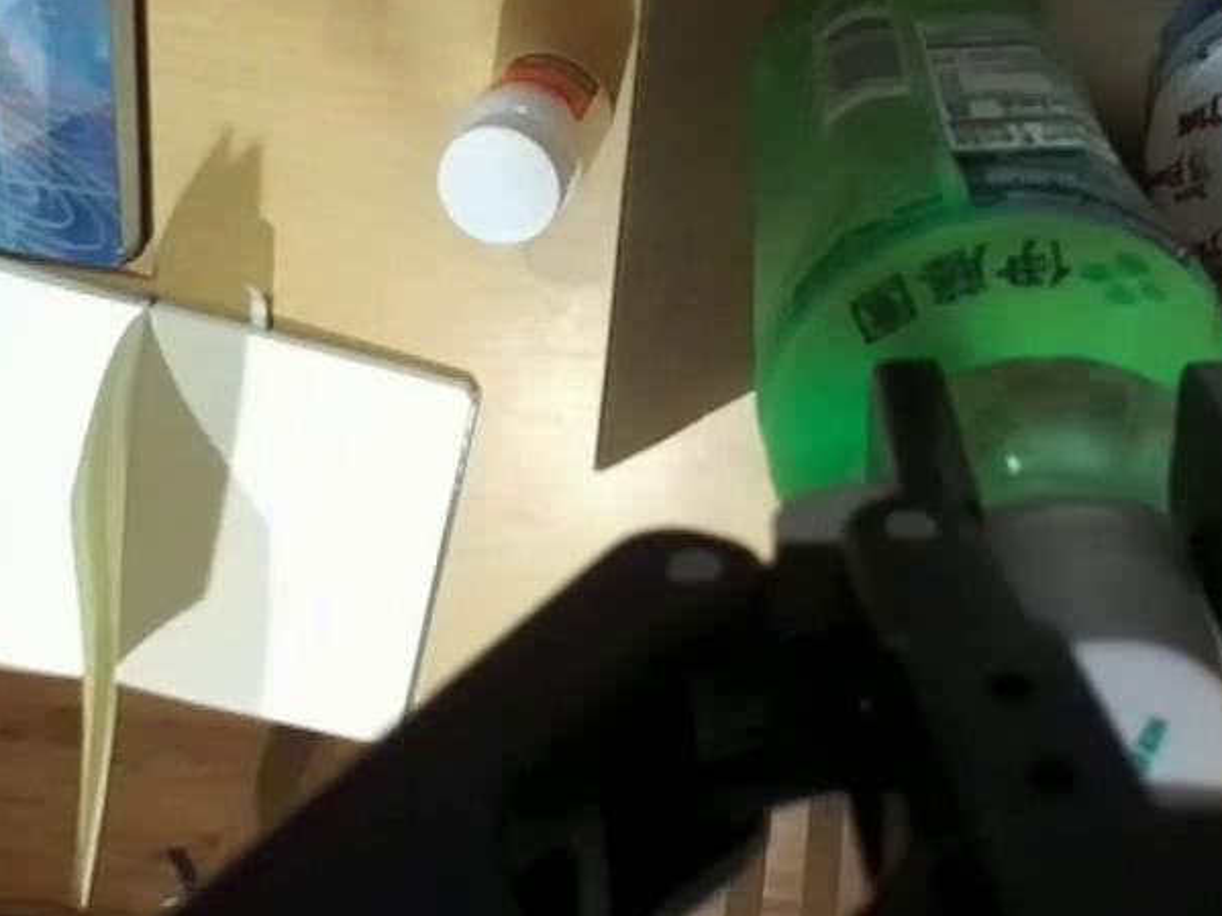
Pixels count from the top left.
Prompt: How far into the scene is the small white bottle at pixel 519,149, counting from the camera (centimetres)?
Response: Estimated at 51.6 cm.

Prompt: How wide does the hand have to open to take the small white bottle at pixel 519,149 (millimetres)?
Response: roughly 42 mm

